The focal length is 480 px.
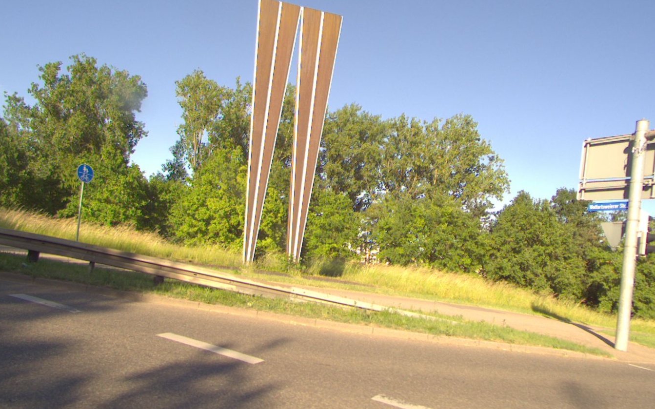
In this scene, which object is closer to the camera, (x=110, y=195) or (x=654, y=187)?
(x=654, y=187)

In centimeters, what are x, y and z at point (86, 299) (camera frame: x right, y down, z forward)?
(-400, 152, 803)

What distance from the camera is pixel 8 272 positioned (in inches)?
343

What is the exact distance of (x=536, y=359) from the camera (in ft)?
27.0

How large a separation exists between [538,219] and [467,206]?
40.6 feet

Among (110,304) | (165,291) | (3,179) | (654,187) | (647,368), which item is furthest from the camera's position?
(3,179)

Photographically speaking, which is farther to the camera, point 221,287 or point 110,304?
point 221,287

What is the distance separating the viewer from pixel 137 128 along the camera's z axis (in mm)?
71258

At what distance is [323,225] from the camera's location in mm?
56043

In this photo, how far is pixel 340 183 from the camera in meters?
78.0

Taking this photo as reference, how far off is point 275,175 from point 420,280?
4914 cm

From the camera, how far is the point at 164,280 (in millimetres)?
9139

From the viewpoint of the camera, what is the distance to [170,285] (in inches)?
400

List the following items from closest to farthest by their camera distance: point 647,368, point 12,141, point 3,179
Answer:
point 647,368, point 3,179, point 12,141

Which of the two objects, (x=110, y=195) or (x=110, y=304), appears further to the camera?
(x=110, y=195)

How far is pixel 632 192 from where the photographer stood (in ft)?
38.6

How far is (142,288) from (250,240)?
12.4 m

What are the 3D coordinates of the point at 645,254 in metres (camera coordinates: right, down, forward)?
(7.59, 1.14, 11.22)

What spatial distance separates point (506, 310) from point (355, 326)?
40.0 ft

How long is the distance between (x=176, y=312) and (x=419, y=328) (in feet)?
14.1

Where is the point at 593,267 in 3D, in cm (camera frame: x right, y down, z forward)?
(3614, 822, 6368)

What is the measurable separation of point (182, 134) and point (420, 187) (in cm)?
3864

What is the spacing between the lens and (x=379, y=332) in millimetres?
8152
